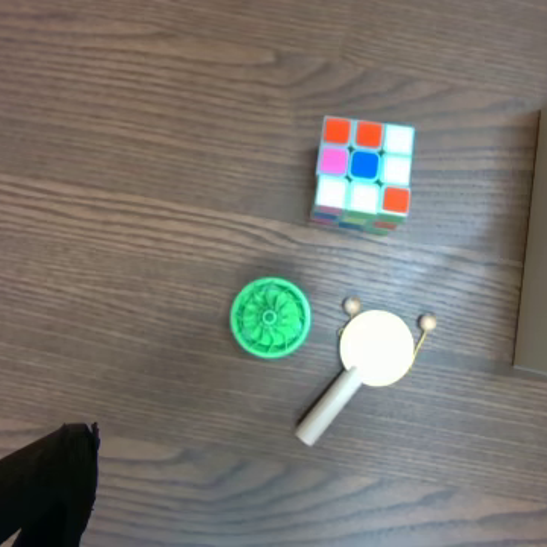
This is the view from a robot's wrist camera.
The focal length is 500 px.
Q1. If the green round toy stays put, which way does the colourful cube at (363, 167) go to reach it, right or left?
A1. left

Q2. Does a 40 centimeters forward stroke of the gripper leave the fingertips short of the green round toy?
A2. no

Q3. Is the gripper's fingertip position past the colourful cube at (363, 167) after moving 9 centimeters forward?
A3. no

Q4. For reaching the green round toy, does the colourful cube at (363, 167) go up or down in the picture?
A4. down

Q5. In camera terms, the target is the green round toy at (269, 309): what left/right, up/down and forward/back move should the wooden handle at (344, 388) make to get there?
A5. left 4.8 centimeters, then up 5.2 centimeters, then back 0.7 centimeters

